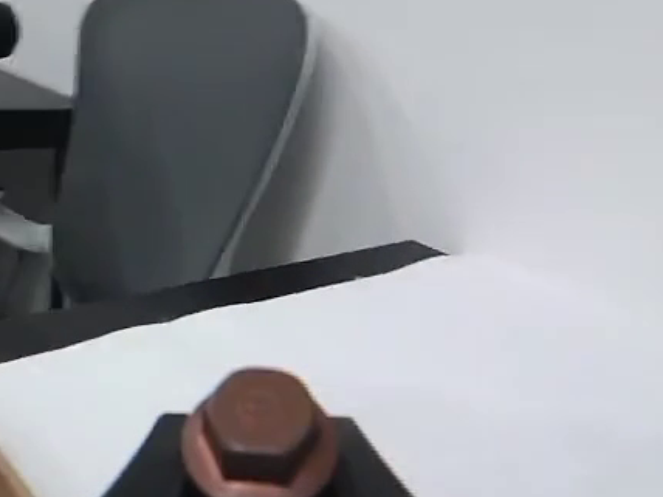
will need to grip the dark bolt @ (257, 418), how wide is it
1.5 cm
